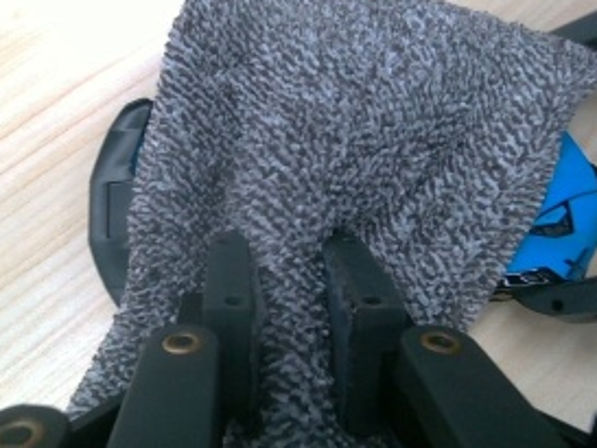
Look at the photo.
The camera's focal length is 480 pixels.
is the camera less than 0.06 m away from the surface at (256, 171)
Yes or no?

no

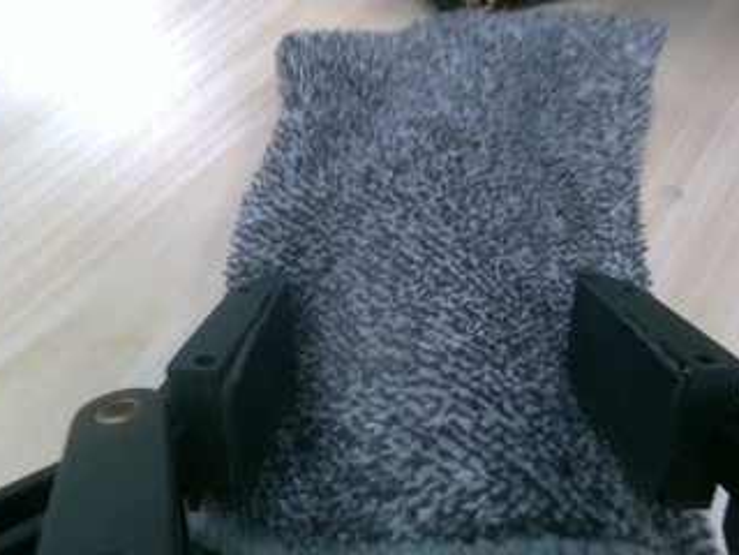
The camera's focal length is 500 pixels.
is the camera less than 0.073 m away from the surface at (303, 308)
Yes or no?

no

